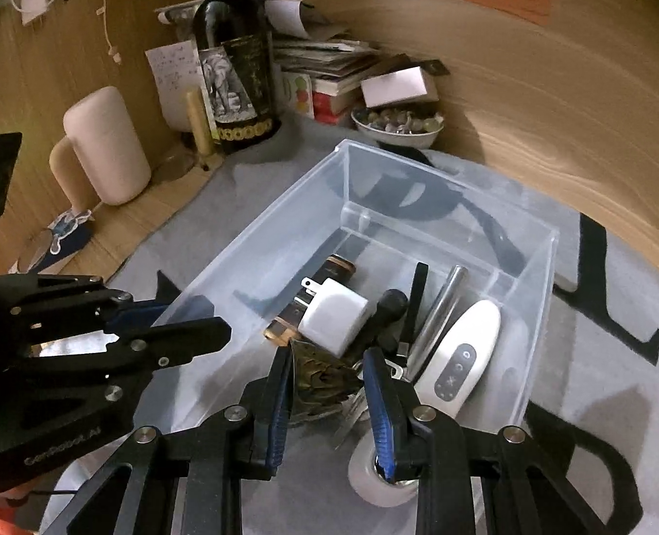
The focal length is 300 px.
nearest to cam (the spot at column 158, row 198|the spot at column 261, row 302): The spot at column 261, row 302
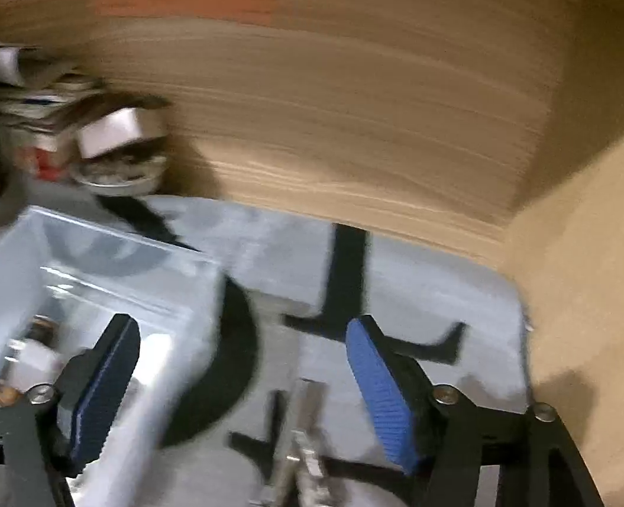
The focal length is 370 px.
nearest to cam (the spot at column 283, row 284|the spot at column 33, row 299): The spot at column 33, row 299
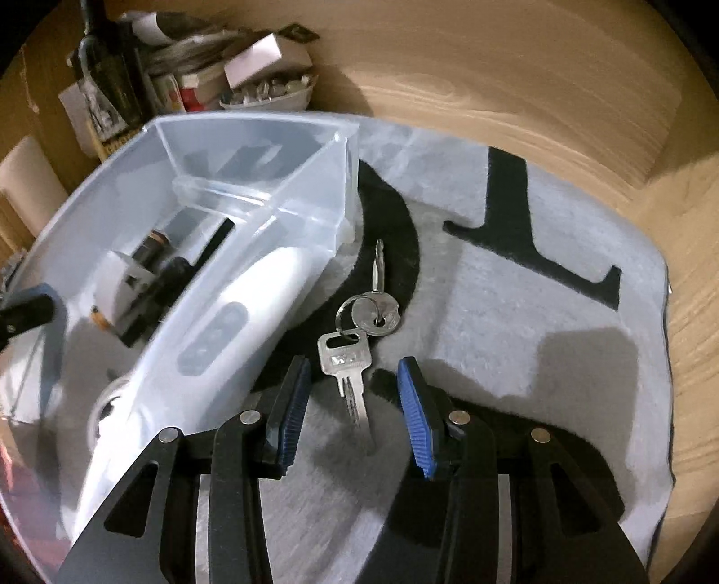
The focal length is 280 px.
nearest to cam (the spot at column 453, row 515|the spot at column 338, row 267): The spot at column 453, row 515
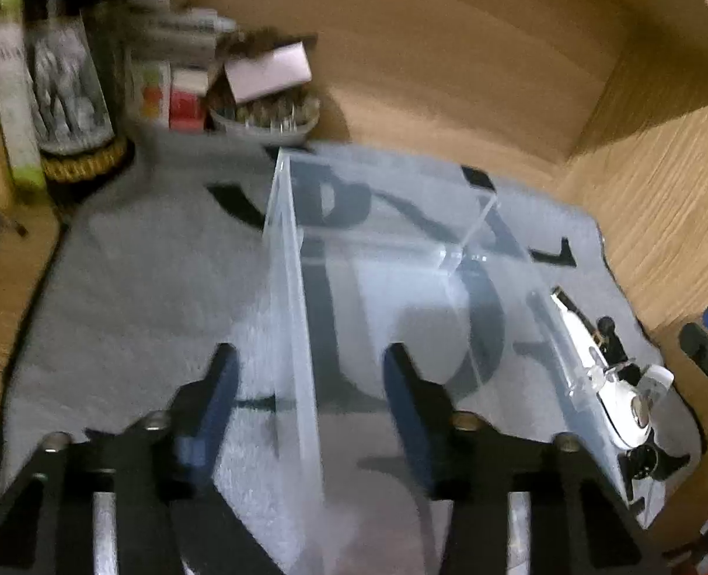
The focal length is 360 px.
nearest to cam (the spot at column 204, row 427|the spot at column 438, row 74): The spot at column 204, row 427
